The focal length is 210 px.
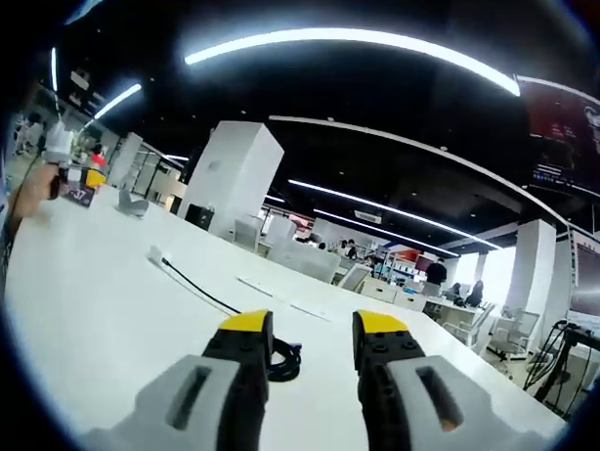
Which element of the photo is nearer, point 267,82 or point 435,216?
point 267,82

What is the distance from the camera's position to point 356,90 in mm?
2081

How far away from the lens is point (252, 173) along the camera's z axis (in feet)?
11.17

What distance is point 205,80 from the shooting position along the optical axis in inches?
98.52

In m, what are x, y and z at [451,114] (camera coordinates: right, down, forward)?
(1.798, -1.333, 1.698)

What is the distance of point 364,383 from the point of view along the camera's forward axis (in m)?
0.06

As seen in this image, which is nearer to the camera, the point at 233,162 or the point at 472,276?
the point at 233,162

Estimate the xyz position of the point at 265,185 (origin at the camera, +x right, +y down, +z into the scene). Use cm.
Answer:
(-67.3, -77.1, 389.6)

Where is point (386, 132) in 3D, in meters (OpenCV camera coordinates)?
(1.202, -1.312, 2.508)

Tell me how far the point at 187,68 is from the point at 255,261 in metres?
3.40

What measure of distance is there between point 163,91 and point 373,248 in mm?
5983

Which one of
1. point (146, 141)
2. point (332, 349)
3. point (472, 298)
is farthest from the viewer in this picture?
point (146, 141)

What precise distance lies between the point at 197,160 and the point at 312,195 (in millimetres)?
2870

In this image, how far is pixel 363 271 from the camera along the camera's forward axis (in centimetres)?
177.4

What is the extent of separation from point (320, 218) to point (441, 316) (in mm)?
3684

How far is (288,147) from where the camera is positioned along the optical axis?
3.99 meters

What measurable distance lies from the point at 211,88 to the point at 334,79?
211.0 cm

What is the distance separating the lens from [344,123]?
8.667ft

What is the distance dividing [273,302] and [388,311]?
55.4cm

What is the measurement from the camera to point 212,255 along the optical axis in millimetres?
716

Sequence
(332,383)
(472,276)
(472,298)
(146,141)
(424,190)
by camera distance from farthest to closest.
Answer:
(146,141) > (472,276) > (424,190) > (472,298) > (332,383)

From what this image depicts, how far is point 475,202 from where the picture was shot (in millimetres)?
2966

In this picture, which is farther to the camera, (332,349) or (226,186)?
(226,186)
